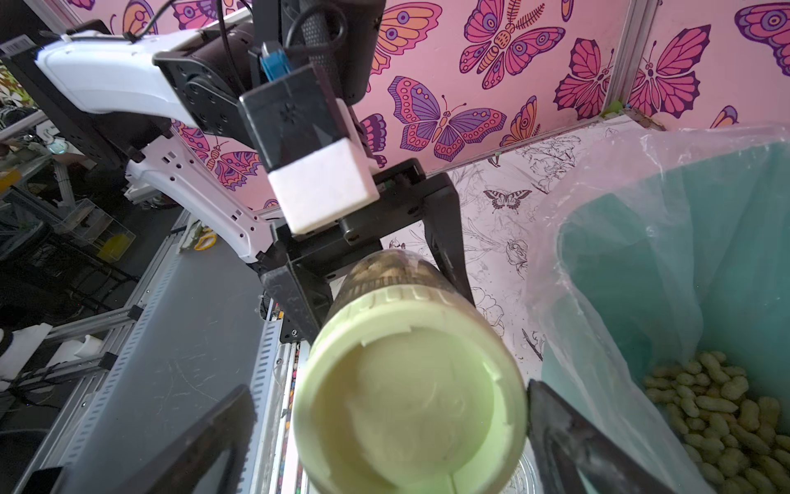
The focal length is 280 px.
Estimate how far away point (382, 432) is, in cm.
9.8
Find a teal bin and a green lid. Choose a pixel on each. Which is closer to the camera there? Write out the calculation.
Teal bin: pixel (659, 280), depth ≈ 22.4 cm
Green lid: pixel (410, 400), depth ≈ 9.6 cm
Depths: 9.6 < 22.4
Answer: green lid
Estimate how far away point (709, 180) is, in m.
0.191
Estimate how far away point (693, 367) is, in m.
0.295
